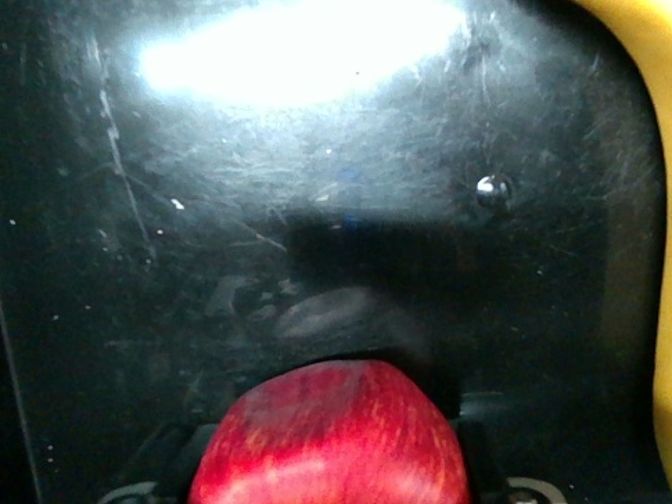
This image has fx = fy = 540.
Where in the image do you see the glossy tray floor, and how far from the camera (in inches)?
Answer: x=345, y=183, 6.1 inches
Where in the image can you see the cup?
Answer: I'd need a view that shows the cup, and this one doesn't.
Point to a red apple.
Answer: x=324, y=460
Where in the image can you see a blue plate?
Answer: This image doesn't seem to have a blue plate in it.
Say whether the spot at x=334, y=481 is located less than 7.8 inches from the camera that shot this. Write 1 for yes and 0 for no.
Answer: 1
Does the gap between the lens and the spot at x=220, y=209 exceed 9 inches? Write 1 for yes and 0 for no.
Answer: 0
